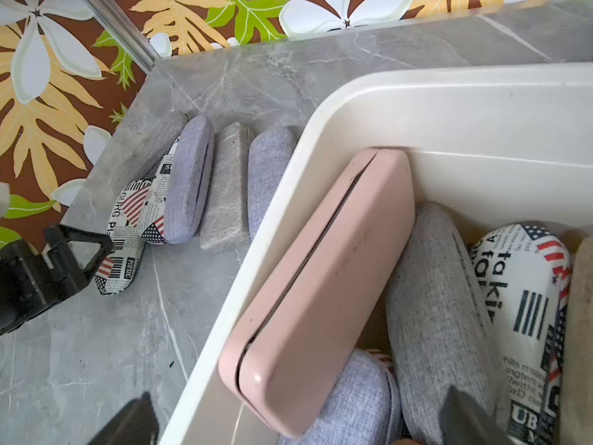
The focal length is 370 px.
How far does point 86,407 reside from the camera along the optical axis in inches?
17.29

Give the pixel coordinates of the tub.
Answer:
[561,106]

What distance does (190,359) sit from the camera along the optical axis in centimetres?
40.5

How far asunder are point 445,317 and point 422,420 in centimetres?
5.0

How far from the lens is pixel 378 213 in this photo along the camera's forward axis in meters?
0.218

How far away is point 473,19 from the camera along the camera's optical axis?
441 mm

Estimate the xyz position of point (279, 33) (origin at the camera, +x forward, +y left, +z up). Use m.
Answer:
(0.630, 0.029, 0.304)

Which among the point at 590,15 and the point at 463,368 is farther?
the point at 590,15

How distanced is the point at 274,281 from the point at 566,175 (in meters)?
0.169

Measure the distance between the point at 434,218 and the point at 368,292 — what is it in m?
0.074

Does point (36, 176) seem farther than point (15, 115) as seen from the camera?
Yes

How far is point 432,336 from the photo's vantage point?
0.677 feet

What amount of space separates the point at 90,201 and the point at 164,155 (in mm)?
181

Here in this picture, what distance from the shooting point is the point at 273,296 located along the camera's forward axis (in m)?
0.187

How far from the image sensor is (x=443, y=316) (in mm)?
207

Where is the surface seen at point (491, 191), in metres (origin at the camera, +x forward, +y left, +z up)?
(0.244, -0.126, 0.019)

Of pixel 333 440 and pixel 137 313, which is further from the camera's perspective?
pixel 137 313

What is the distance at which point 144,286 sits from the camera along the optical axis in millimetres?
485
